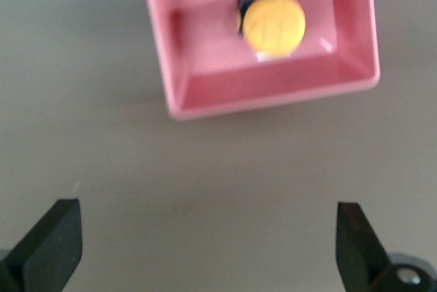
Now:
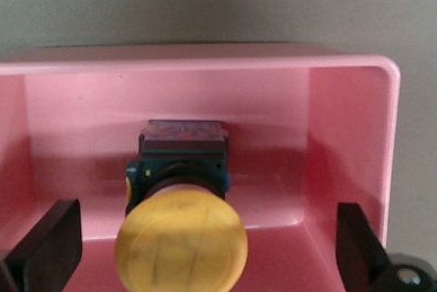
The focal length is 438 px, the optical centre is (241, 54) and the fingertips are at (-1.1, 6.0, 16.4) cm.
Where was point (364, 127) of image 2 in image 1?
out of view
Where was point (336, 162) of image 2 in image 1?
[346, 1]
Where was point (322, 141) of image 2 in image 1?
out of view
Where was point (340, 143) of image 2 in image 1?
out of view
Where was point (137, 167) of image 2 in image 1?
[241, 3]
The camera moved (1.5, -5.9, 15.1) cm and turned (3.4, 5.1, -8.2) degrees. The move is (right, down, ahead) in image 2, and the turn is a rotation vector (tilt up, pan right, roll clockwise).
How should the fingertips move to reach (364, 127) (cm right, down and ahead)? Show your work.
In image 1: out of view, so can't triangulate
Depth by eye ≈ 16.1 cm
Right of the camera = (x - centre x) · depth / focal length = (364 - 241) · 16.1 / 438 = 4.5 cm
Down from the camera = (y - centre y) · depth / focal length = (127 - 54) · 16.1 / 438 = 2.7 cm
Offset = (right, down, depth) - fingertips = (4.5, 2.7, 16.1) - (-1.1, 6.0, 16.4) = (5.6, -3.3, -0.3) cm
Is that point where the fingertips would close? no
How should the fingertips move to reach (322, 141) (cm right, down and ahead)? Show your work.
In image 1: out of view, so can't triangulate
Depth by eye ≈ 19.6 cm
Right of the camera = (x - centre x) · depth / focal length = (322 - 241) · 19.6 / 438 = 3.6 cm
Down from the camera = (y - centre y) · depth / focal length = (141 - 54) · 19.6 / 438 = 3.9 cm
Offset = (right, down, depth) - fingertips = (3.6, 3.9, 19.6) - (-1.1, 6.0, 16.4) = (4.7, -2.1, 3.2) cm
Is that point where the fingertips would close? no
